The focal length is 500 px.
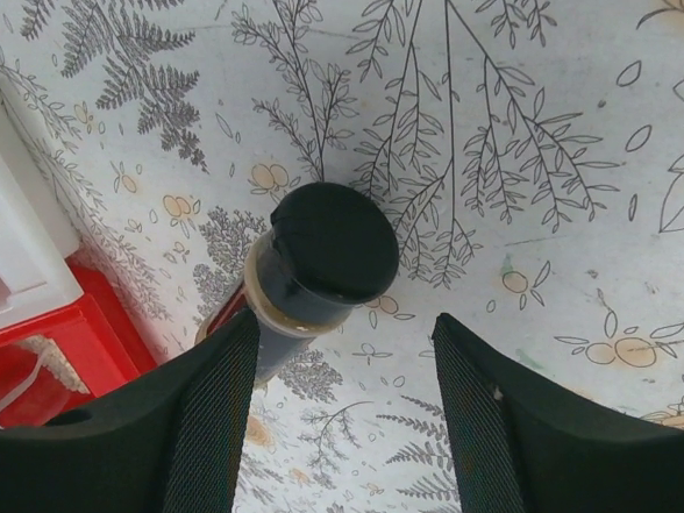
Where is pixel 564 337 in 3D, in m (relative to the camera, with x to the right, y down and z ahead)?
(0.073, 0.027, 0.161)

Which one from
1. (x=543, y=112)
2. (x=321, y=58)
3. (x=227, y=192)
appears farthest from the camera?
(x=227, y=192)

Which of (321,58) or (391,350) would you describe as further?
(391,350)

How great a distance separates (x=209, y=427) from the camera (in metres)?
0.097

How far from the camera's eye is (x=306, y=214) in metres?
0.146

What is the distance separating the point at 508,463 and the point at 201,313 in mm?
215

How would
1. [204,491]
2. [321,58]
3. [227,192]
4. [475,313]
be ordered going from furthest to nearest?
[227,192]
[475,313]
[321,58]
[204,491]

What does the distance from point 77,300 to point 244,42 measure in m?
0.172

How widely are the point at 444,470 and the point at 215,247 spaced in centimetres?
15.8

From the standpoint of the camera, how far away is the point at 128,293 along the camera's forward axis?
0.973 ft

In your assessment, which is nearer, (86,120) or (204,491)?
(204,491)

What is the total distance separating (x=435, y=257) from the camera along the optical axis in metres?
0.167

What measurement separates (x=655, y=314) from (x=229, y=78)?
14.8 centimetres

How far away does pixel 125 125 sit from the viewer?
0.201 metres

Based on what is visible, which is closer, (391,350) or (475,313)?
(475,313)

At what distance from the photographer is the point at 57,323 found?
0.256 meters

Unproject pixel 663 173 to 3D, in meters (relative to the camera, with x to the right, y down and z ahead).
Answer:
(0.077, -0.020, 0.116)

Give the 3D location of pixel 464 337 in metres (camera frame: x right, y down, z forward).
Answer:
(0.029, 0.019, 0.118)

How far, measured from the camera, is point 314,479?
338 millimetres

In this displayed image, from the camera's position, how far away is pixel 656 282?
13.4 cm

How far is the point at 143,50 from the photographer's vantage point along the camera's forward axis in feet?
0.564

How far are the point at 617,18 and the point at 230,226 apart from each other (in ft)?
0.504

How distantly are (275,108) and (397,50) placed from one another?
0.048 metres
